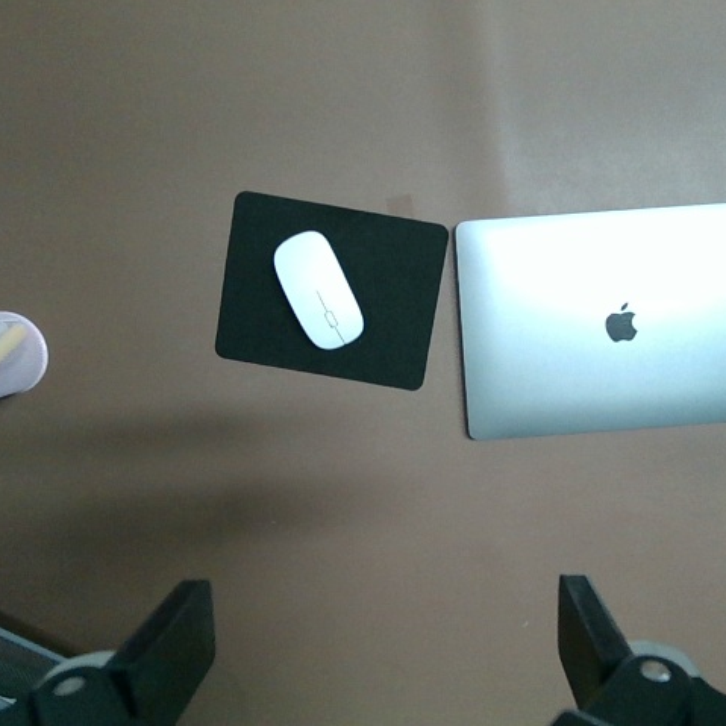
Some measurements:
From one end to the other, the white mouse near (311, 278) is roughly 11.1cm.
The real-world width of the white mouse near (311, 278) is close to 5.5cm.
The white mouse near (311, 278) lies at roughly 54.5cm from the camera.
